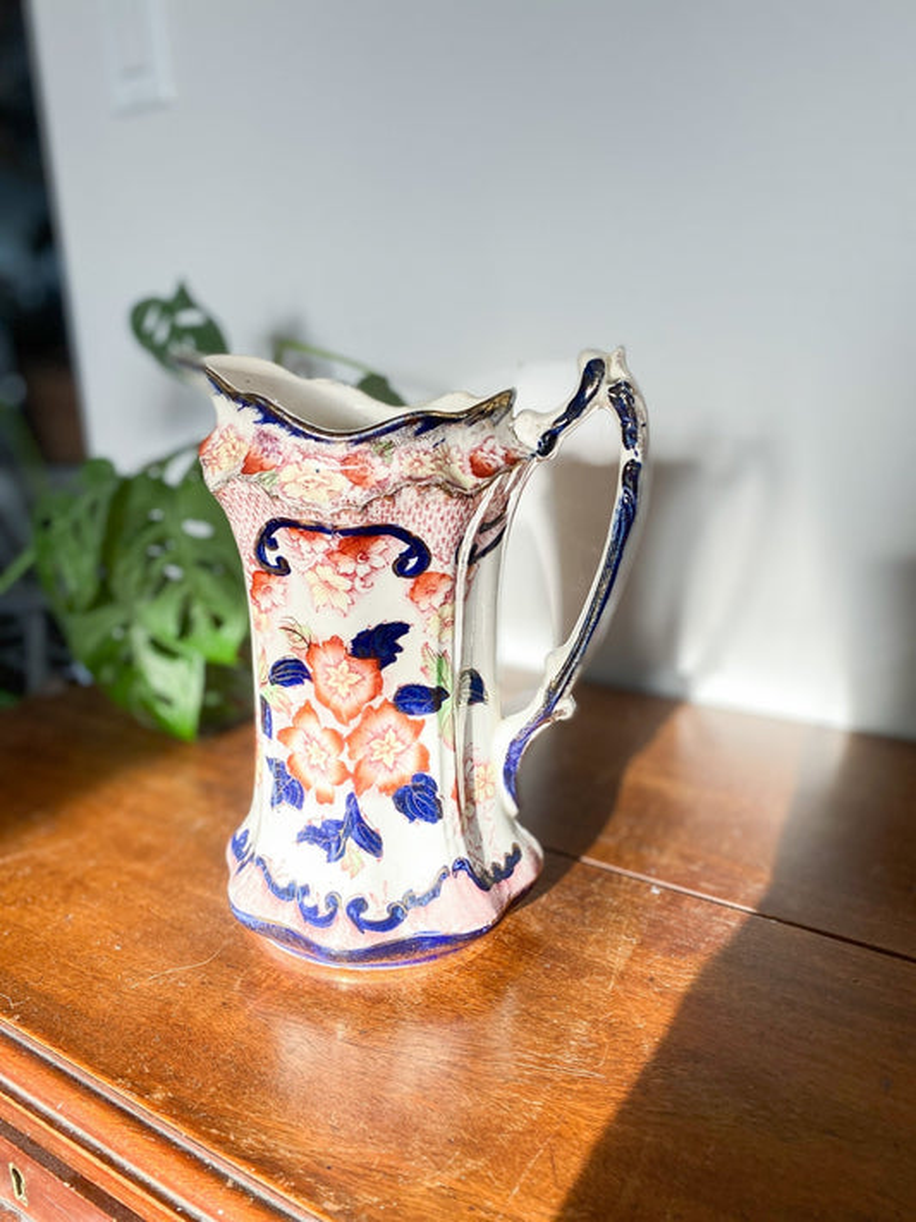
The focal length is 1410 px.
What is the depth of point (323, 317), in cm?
77.0
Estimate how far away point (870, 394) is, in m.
0.623
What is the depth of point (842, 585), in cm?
65.8
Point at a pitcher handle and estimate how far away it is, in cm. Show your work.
Pixel: (619, 547)
Edges: (512, 801), (622, 351)
Size in pixels = √((622 − 512)² + (801 − 351)²) = 463 px
True size ≈ 15.3 cm
Distance = focal length × true size / size in pixels = 1410 × 15.3 / 463 = 46.6 cm
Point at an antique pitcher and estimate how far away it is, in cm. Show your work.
Pixel: (392, 653)
Edges: (372, 963), (403, 411)
Size in pixels = √((403 − 372)² + (963 − 411)²) = 553 px
True size ≈ 18.3 cm
Distance = focal length × true size / size in pixels = 1410 × 18.3 / 553 = 46.7 cm
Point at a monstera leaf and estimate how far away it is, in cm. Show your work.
Pixel: (148, 592)
Edges: (90, 464), (196, 729)
Size in pixels = √((196 − 90)² + (729 − 464)²) = 285 px
True size ≈ 13.2 cm
Distance = focal length × true size / size in pixels = 1410 × 13.2 / 285 = 65.3 cm
